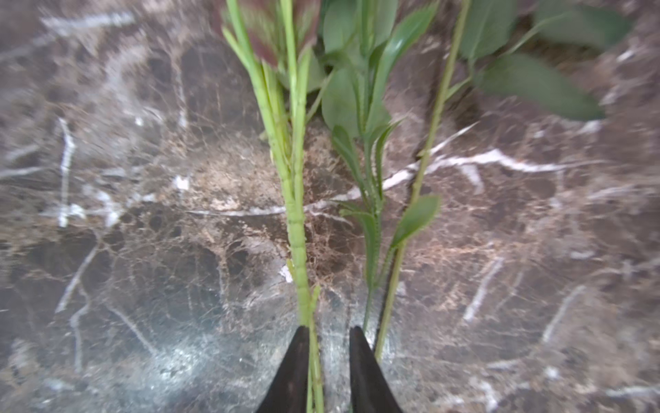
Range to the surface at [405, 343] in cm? 14.2
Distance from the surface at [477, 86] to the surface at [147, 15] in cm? 18.8
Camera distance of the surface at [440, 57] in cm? 13.4
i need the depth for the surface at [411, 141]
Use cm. 13.5
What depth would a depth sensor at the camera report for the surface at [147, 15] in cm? 12.6
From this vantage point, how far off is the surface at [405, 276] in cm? 14.0
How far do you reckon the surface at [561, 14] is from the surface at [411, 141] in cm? 11.1
